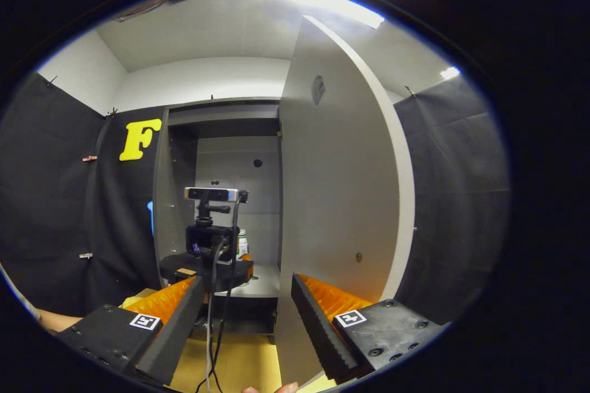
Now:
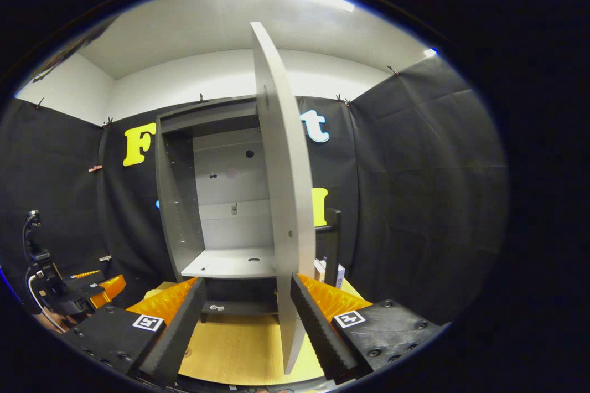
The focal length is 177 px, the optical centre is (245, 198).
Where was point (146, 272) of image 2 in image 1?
[128, 276]
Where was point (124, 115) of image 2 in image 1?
[130, 107]
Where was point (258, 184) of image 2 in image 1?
[262, 195]
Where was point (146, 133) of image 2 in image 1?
[148, 129]
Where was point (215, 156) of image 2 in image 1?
[220, 161]
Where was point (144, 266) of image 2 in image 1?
[126, 269]
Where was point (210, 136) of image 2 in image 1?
[216, 139]
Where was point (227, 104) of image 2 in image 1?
[245, 104]
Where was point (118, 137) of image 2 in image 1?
[119, 129]
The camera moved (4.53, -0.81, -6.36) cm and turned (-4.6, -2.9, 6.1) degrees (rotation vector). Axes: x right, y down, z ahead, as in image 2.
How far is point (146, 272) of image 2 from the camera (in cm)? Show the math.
Same point in image 1: (128, 276)
Lens distortion: too large to triangulate
Estimated depth ~ 91.0 cm
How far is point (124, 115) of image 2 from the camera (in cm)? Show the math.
Same point in image 1: (130, 107)
Lens distortion: too large to triangulate
Estimated depth ~ 91.9 cm
